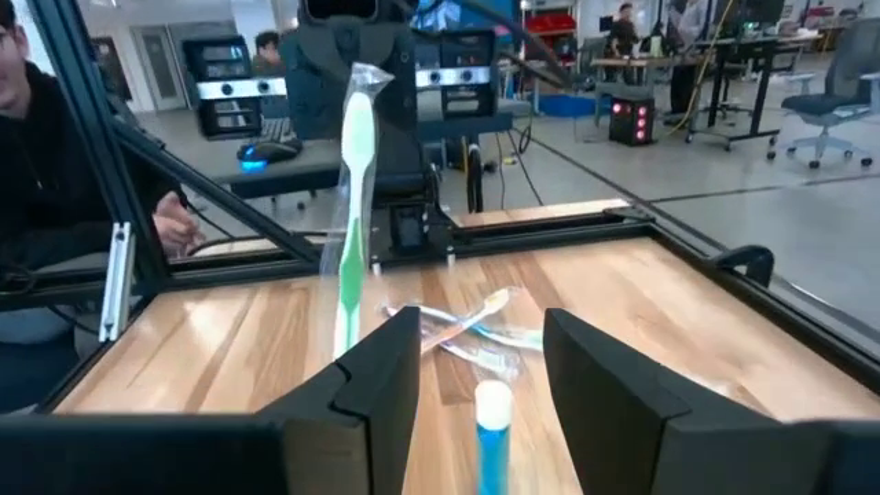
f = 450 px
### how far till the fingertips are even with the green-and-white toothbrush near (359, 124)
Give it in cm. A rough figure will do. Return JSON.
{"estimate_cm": 9}

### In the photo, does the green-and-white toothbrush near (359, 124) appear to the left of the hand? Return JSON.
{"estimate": true}

